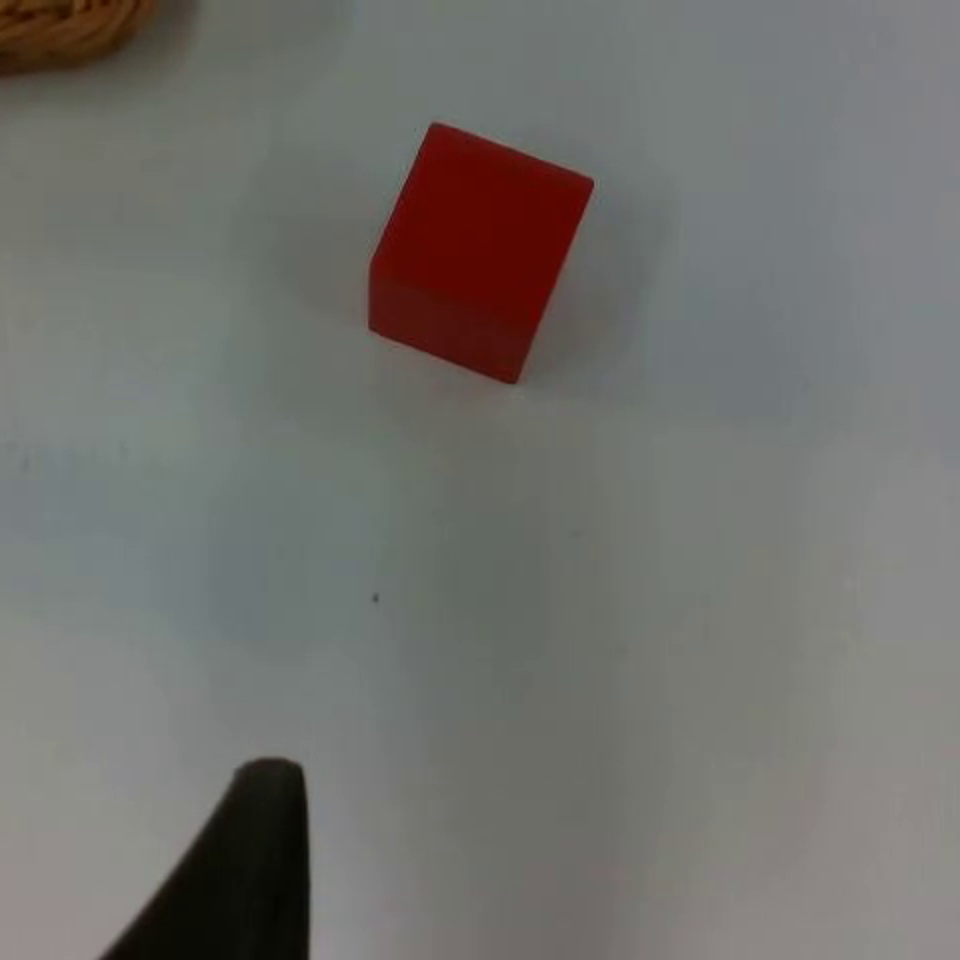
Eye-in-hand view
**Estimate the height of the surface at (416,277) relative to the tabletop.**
47 mm.

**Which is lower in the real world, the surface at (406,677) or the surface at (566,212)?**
The surface at (406,677).

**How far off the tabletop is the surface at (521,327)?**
44 mm.

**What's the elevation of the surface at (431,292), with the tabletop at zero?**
46 mm.

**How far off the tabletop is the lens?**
349 mm.

